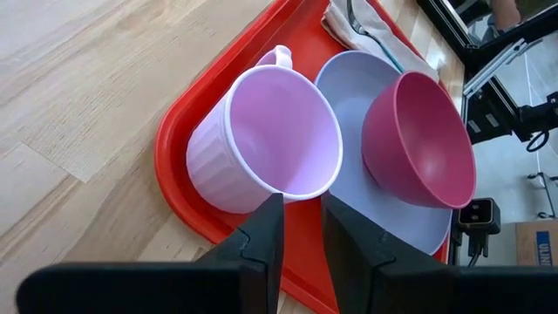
Prompt: Within 2 cm, is the end effector aimed at the pale pink cup at x=261, y=139? Return a boolean.
Response: false

Prompt: Determine if the end effector, advanced 9.4 cm along its pointing direction, would still be short of the pale pink cup at x=261, y=139. Return a boolean.
Response: true

